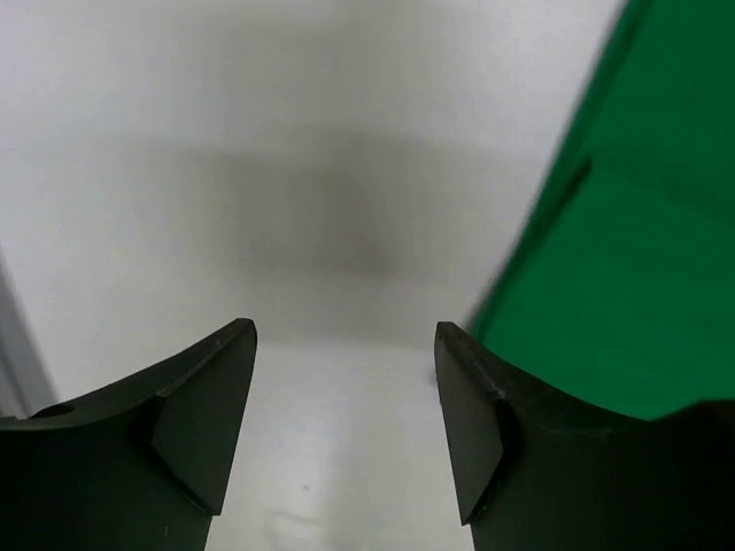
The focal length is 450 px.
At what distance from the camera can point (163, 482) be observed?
0.084 m

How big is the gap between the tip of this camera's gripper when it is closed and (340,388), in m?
0.103

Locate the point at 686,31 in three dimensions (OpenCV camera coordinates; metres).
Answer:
(0.097, -0.074, 0.133)

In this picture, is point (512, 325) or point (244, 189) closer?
point (244, 189)

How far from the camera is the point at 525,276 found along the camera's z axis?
19.1 cm

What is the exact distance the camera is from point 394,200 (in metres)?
0.173

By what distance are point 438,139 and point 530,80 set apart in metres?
0.034

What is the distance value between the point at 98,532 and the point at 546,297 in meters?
0.180

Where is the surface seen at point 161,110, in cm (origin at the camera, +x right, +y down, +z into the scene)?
(-6.9, -5.9, 15.6)

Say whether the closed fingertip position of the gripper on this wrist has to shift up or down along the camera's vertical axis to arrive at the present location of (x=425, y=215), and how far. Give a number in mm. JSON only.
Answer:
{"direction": "up", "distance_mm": 42}

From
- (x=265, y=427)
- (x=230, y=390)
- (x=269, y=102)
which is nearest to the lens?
(x=230, y=390)

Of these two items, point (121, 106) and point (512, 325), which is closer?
point (121, 106)

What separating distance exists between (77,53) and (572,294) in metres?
0.208

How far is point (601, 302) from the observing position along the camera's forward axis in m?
0.196

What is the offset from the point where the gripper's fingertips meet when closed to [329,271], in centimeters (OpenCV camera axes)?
(-0.7, -2.0, 4.6)

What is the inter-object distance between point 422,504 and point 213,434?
0.817 ft

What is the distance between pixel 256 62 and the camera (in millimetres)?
145

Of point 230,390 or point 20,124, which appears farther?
point 20,124

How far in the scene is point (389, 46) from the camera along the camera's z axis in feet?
0.459

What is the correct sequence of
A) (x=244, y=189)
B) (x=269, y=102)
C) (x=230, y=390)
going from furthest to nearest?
(x=244, y=189), (x=269, y=102), (x=230, y=390)

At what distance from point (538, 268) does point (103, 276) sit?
192mm

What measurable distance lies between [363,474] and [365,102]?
0.237m

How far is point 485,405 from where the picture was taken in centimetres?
8.8

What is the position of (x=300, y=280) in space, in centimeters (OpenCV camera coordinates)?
(-2.6, 0.0, 19.9)

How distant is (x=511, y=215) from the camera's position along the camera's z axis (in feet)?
0.570

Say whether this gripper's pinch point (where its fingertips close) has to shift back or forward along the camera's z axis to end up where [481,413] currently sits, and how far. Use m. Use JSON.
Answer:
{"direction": "back", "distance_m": 0.058}

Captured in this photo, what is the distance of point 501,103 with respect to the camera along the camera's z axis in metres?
0.149
